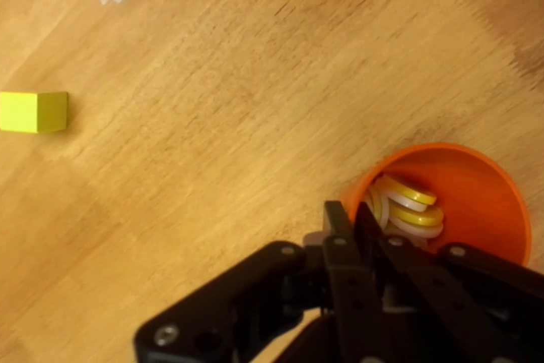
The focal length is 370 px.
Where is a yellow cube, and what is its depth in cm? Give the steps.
Pixel: (32, 112)
Opposite edges: (33, 93), (33, 133)
Apparent size = 133 − 93 = 40 px
True size ≈ 2.8 cm
Distance from the camera = focal length × true size ÷ apparent size = 370 × 2.8 ÷ 40 = 25.9 cm
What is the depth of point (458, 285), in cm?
9.7
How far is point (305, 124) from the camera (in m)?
0.248
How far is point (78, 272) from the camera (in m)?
0.304
